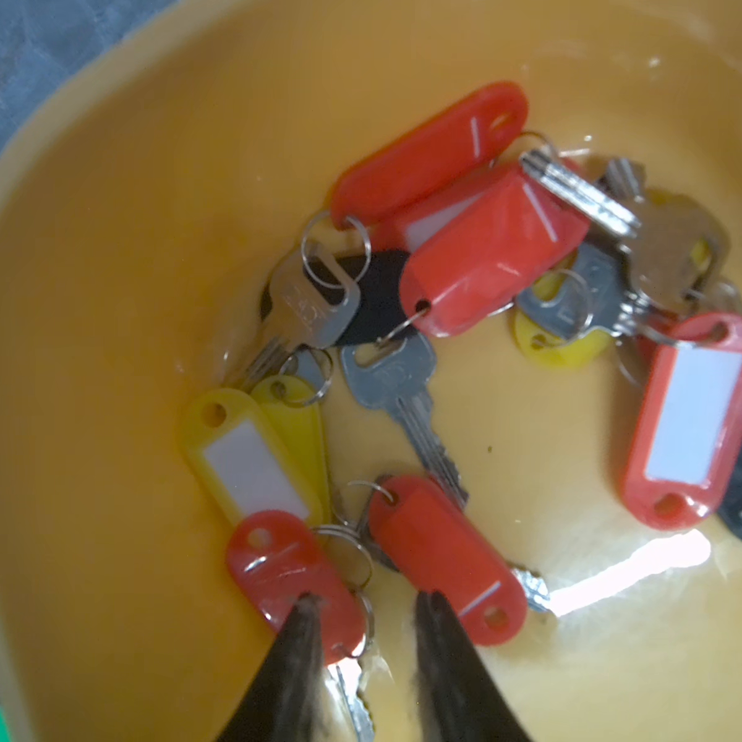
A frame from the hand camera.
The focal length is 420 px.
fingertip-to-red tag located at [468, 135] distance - 10 centimetres
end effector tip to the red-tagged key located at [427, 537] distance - 2 centimetres
